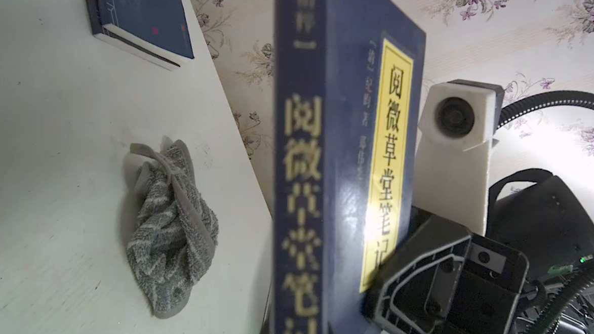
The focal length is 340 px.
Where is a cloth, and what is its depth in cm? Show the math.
Pixel: (170, 227)
Opposite edges: (170, 316), (176, 140)
Span in pixels = √((176 − 170)² + (316 − 140)²) = 176 px
Real span ≈ 16.7 cm
Distance from the camera = focal length × real span ÷ span in pixels = 340 × 16.7 ÷ 176 = 32.3 cm
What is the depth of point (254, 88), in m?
0.693
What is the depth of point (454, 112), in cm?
19.6
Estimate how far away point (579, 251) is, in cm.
23.1
